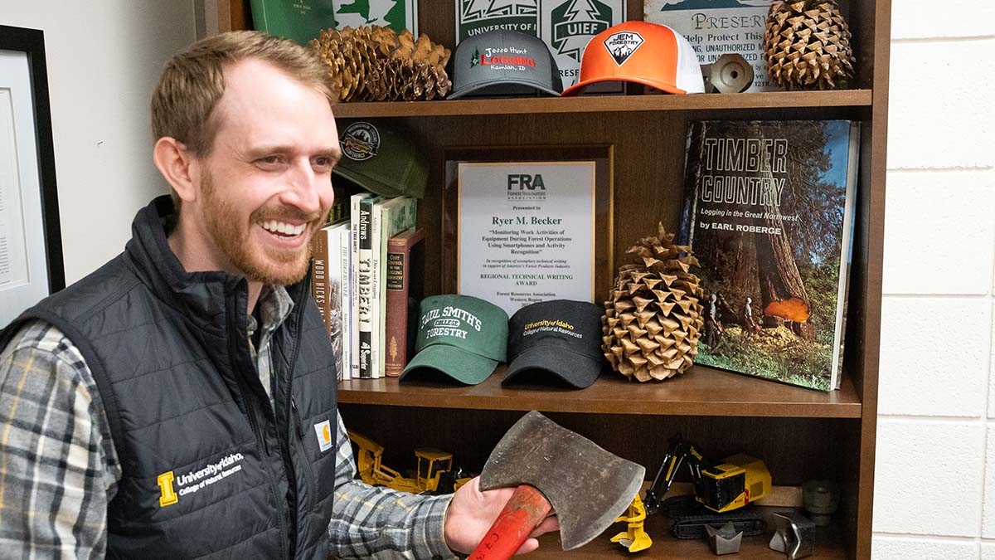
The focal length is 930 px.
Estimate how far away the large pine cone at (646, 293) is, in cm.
167.2
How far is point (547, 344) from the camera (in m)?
1.714
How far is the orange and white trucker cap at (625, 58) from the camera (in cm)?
159.1
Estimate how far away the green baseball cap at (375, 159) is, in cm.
177.5
